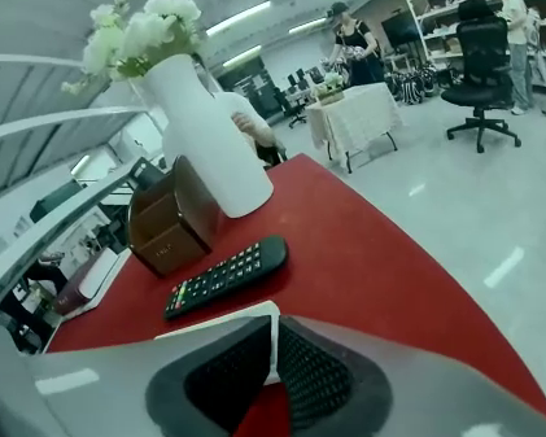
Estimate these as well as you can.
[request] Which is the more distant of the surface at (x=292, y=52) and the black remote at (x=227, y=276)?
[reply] the surface at (x=292, y=52)
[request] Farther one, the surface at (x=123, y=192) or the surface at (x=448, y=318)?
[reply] the surface at (x=123, y=192)
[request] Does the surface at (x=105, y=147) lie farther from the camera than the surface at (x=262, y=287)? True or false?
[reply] true
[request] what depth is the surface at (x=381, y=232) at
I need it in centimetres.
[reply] 15.9 cm
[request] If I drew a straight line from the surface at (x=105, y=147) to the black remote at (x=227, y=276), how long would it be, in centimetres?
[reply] 232.3 cm
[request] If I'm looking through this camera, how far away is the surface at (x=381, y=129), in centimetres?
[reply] 152.4 cm
